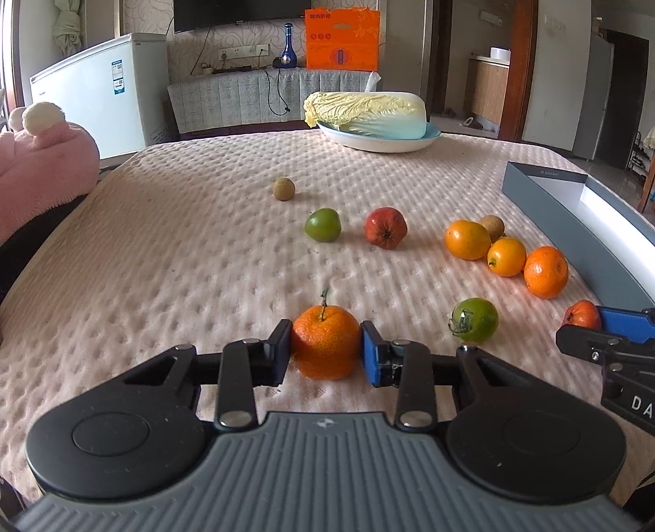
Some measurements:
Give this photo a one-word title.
Harvest
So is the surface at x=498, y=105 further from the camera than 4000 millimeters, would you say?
No.
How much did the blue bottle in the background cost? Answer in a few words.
Can't tell from the photo.
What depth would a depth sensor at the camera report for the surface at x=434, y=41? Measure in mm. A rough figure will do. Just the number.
1690
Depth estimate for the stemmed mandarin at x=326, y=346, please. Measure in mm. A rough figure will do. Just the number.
129
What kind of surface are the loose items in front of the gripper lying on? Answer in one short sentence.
They are on a table covered with a pale, quilted cloth.
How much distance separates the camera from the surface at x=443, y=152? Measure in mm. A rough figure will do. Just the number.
450
